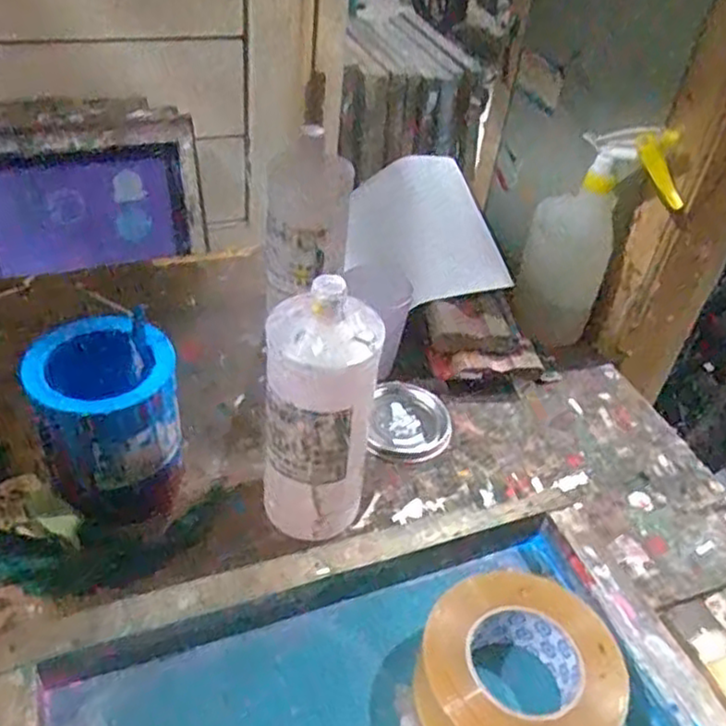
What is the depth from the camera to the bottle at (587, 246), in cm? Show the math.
Edge pixels: (673, 128), (530, 339)
Physical span parallel to the image plane ≈ 26.2 cm
Apparent span = √((673 - 530)² + (339 - 128)²) = 255 px
Focal length ≈ 720 px
Distance from the camera = focal length · physical span / apparent span = 720 · 26.2 / 255 = 74.0 cm
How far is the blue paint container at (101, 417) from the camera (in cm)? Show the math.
Edge pixels: (100, 315), (100, 523)
Physical span parallel to the image plane ≈ 17.0 cm
Apparent span = 523 - 315 = 208 px
Distance from the camera = focal length · physical span / apparent span = 720 · 17.0 / 208 = 58.8 cm
